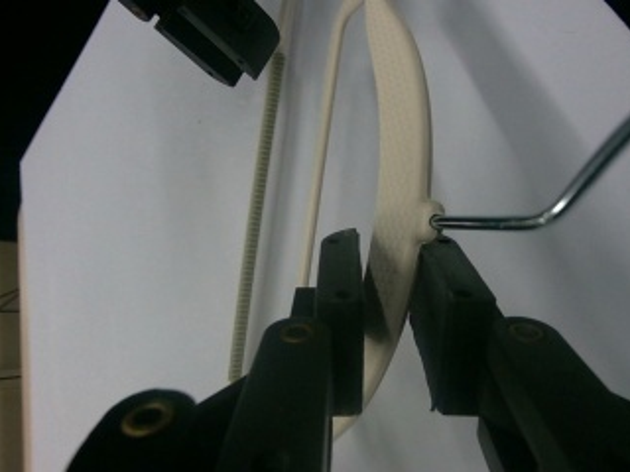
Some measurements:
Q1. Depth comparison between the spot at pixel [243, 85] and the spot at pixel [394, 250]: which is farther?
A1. spot at pixel [243, 85]

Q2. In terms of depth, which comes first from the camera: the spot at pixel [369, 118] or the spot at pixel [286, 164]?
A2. spot at pixel [369, 118]

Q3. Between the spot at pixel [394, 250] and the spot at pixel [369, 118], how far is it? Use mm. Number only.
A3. 93

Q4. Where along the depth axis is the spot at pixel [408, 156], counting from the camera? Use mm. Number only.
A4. 96

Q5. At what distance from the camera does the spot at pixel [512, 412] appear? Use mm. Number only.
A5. 60

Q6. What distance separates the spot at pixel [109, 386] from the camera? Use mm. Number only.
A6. 303

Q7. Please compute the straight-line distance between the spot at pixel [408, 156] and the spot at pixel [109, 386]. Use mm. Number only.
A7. 290

